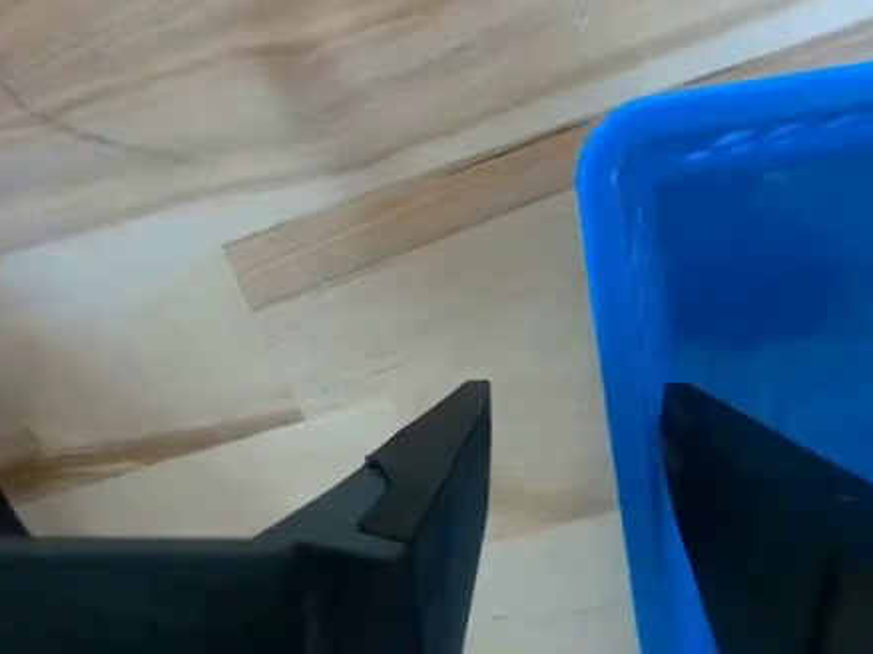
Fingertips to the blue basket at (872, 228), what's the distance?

About 3.0 inches.

